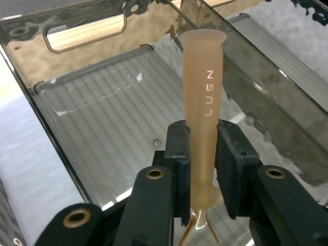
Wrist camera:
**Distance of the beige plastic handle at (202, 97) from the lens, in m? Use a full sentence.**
The beige plastic handle at (202, 97) appears at a camera distance of 0.084m.

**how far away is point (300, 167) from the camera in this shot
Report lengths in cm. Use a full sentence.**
Seen from the camera, point (300, 167) lies at a depth of 17.5cm.

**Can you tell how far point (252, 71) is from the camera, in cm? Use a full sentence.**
From the viewpoint of this photo, point (252, 71) is 21.3cm away.

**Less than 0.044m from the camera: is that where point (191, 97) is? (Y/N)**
N

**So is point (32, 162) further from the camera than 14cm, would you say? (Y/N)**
Y

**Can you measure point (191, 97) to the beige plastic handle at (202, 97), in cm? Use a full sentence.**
Measured in 3D, the distance from point (191, 97) to the beige plastic handle at (202, 97) is 0.4cm.

